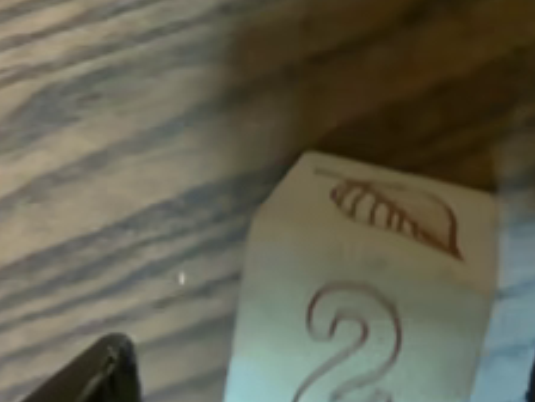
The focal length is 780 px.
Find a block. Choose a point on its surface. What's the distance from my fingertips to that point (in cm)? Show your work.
Where the fingertips would meet: at (328, 380), depth ~ 9.5 cm
Block: at (371, 242), depth ~ 9.3 cm
Ahead = object depth - fingertip depth = 9.3 - 9.5 = -0.2 cm
Right of the fingertips ~ 0.5 cm
Down from the fingertips ~ -1.7 cm
Straight-line distance = sqrt(ahead**2 + right**2 + down**2) = sqrt((-0.2)**2 + 0.5**2 + (-1.7)**2) = 1.8 cm
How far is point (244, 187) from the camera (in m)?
0.125
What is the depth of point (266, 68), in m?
0.120
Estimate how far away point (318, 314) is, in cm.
9.3
